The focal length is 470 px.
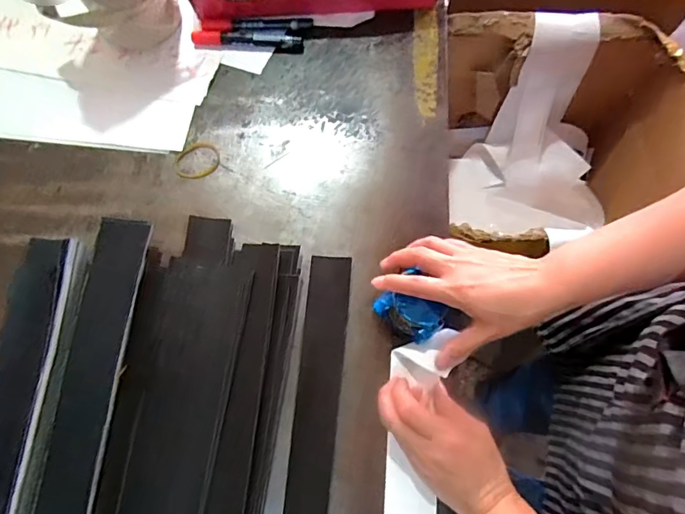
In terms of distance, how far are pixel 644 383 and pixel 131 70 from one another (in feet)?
2.101

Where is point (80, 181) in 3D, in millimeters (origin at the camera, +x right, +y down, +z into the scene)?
(-297, -86, 527)

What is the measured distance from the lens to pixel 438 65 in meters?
0.569

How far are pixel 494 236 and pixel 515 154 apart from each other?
0.451 metres

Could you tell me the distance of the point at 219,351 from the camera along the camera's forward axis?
0.503m

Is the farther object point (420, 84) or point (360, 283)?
point (420, 84)

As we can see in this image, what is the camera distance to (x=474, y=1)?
1127 millimetres

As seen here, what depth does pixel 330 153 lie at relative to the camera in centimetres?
53.5

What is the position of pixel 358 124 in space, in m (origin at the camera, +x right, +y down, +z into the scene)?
(0.018, -0.155, 0.546)

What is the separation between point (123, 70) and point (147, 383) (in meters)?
0.376

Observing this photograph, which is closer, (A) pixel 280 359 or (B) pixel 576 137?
(A) pixel 280 359

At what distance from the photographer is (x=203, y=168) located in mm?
530

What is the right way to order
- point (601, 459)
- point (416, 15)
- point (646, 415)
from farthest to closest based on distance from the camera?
point (416, 15) > point (601, 459) > point (646, 415)

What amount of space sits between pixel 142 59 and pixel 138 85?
3.6 centimetres

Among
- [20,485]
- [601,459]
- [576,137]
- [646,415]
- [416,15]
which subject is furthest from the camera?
[576,137]

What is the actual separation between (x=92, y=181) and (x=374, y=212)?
321mm

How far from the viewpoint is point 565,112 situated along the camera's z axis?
3.621 ft

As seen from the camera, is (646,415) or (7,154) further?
(7,154)

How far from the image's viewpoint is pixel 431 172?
0.539 meters

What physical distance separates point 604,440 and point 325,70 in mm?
526

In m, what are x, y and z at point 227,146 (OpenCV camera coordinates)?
(-0.133, -0.128, 0.539)

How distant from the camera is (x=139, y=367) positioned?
47.3 cm

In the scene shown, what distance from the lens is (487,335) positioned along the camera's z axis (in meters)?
0.404
